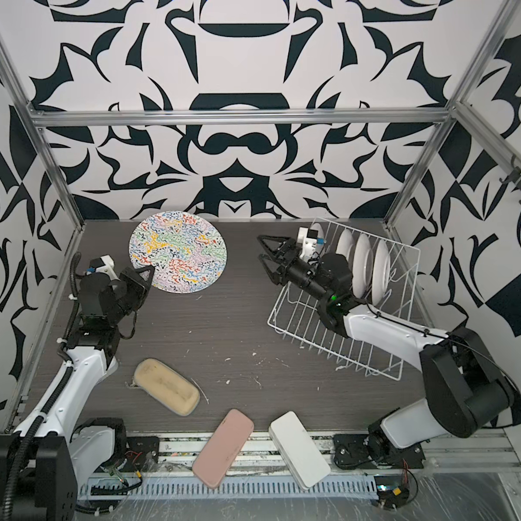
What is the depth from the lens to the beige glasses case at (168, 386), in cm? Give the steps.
Edge pixels: (136, 367), (199, 405)
Real size ≈ 18.7 cm
Apparent size = √((199 − 136)² + (405 − 367)²) = 74 px
Focal length ≈ 330 px
Distance from the camera = focal length × real size ÷ apparent size = 330 × 18.7 ÷ 74 = 83.4 cm
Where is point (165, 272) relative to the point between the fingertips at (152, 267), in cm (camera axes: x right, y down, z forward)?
3.1, 1.2, 0.3
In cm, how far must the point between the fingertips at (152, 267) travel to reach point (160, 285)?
5.6
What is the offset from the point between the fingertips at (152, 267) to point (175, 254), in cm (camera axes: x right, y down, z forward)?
5.2, -3.3, 3.8
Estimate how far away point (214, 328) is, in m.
0.967
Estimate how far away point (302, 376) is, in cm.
87.2
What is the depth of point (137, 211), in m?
1.259
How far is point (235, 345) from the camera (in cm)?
93.6
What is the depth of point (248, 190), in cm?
117.4
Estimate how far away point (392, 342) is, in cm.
55.3
